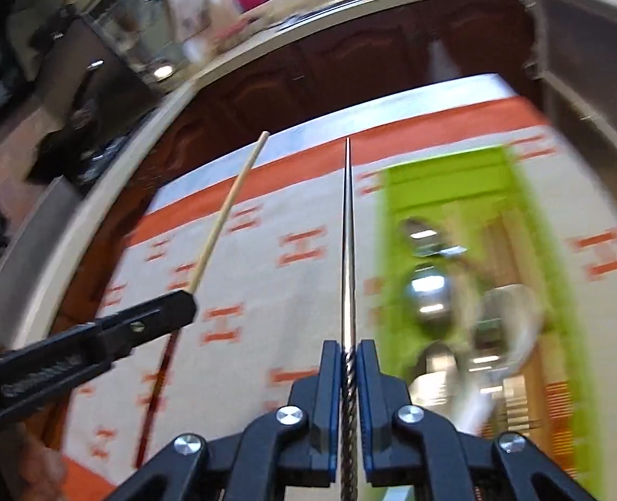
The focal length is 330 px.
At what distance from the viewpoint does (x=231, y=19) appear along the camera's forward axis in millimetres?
1166

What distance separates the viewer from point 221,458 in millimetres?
69

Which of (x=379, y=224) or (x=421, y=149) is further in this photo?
(x=421, y=149)

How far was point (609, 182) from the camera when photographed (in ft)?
1.828

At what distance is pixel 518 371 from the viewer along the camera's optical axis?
0.162 m

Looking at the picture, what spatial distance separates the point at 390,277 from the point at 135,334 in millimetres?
168

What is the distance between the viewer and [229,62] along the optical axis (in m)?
0.893

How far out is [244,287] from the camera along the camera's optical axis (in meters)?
0.336

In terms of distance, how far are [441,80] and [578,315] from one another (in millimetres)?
904

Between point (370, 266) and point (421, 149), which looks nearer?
point (370, 266)

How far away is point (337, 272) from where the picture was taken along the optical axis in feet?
0.957

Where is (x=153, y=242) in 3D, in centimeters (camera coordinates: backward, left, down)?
(-50.7, 25.8, -1.5)

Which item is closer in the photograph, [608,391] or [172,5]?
[608,391]

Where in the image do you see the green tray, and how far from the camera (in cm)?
[569,324], 13.5 cm

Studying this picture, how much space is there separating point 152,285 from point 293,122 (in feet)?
2.605

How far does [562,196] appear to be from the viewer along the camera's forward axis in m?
0.227

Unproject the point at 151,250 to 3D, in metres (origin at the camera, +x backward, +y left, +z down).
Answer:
(-0.496, 0.258, -0.002)

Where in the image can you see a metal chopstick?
(348,237)

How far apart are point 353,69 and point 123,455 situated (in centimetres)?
104.4
